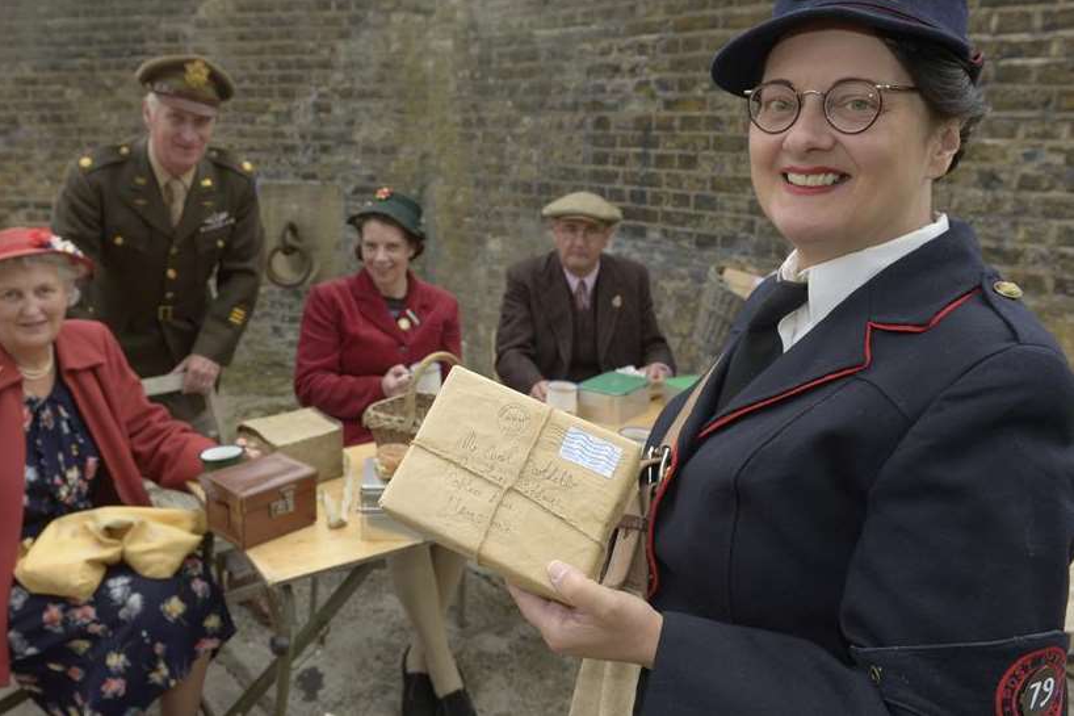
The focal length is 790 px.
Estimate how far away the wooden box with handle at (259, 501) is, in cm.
231.8
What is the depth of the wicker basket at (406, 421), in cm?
243.6
